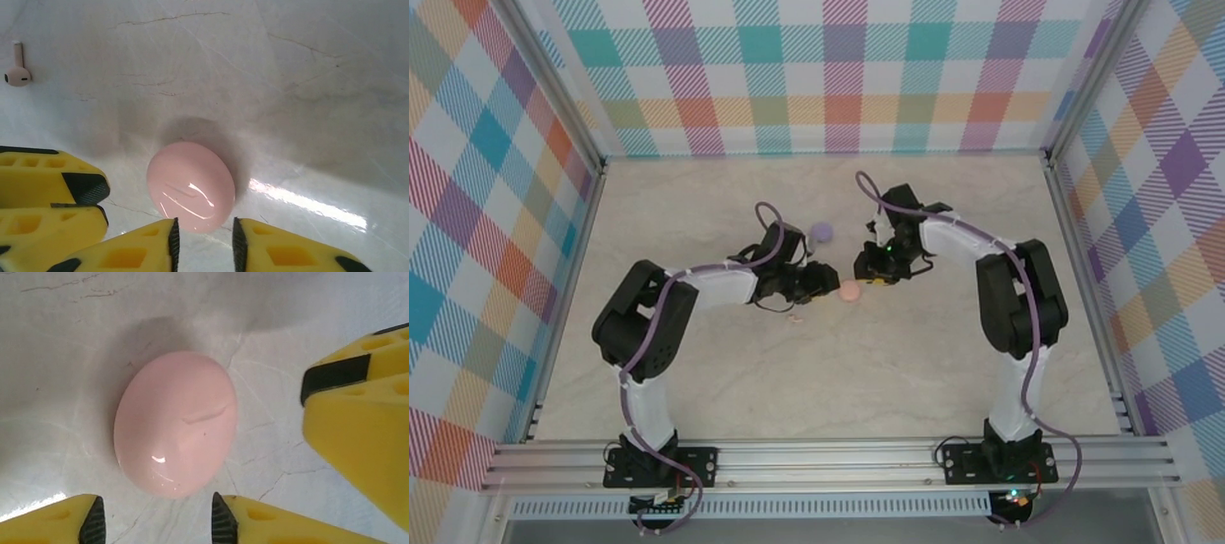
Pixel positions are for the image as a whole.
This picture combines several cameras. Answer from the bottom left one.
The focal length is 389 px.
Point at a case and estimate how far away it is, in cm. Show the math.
Pixel: (177, 424)
Edges: (148, 491), (203, 355)
Apparent span = √((203 − 148)² + (491 − 355)²) = 147 px
True span ≈ 4.6 cm
Distance = focal length × true span ÷ apparent span = 389 × 4.6 ÷ 147 = 12.2 cm
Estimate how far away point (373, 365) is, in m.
0.128
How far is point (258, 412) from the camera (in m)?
0.188
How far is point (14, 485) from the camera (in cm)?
10.4
